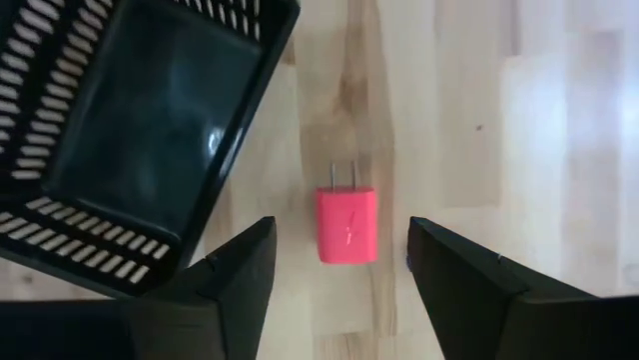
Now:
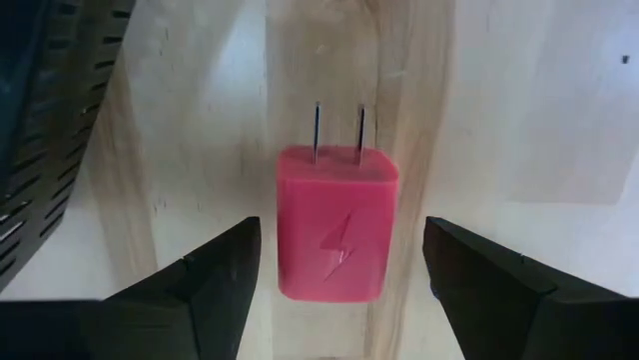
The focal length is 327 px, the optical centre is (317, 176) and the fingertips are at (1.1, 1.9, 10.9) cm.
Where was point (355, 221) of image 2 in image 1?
[356, 215]
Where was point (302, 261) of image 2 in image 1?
[331, 242]
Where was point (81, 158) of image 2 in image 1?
[207, 218]
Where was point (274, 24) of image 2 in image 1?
[302, 127]
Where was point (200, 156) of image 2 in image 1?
[266, 203]
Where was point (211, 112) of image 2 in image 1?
[272, 178]
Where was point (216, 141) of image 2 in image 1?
[275, 192]
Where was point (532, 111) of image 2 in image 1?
[441, 158]
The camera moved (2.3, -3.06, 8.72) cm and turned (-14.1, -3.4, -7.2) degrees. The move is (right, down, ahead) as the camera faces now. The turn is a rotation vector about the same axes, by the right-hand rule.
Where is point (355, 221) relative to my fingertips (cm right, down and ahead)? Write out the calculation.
Same point in image 1: (356, 215)
Lens distortion: small
Corrected for the turn = (356, 215) rotated by (14.1, 3.4, 7.2) degrees = (376, 140)
Disparity in y = 140 - 221 = -81 px
Pixels from centre = 140 - 176 = -36 px
Depth = (focal length · move down - pixels from centre · move ahead) / disparity = (327 · (-3.06) - (-36) · 8.72) / (-81) = (-1000.62 - (-313.92)) / (-81) = -686.7 / (-81) = 8.5 cm
Right of the camera = (x - centre x) · depth / focal length = (355 - 317) · 8.5 / 327 = 1.0 cm
Down from the camera = (y - centre y) · depth / focal length = (221 - 176) · 8.5 / 327 = 1.2 cm
Offset = (right, down, depth) - fingertips = (1.0, 1.2, 8.5) - (1.1, 1.9, 10.9) = (-0.1, -0.7, -2.4) cm
Between the fingers? maybe
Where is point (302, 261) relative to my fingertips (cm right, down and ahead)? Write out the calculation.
Same point in image 1: (331, 242)
Lens distortion: small
Corrected for the turn = (331, 242) rotated by (14.1, 3.4, 7.2) degrees = (347, 163)
Disparity in y = 163 - 261 = -98 px
Pixels from centre = 163 - 176 = -13 px
Depth = (focal length · move down - pixels from centre · move ahead) / disparity = (327 · (-3.06) - (-13) · 8.72) / (-98) = (-1000.62 - (-113.36)) / (-98) = -887.26 / (-98) = 9.1 cm
Right of the camera = (x - centre x) · depth / focal length = (302 - 317) · 9.1 / 327 = -0.4 cm
Down from the camera = (y - centre y) · depth / focal length = (261 - 176) · 9.1 / 327 = 2.4 cm
Offset = (right, down, depth) - fingertips = (-0.4, 2.4, 9.1) - (1.1, 1.9, 10.9) = (-1.5, 0.5, -1.8) cm
Between the fingers? yes
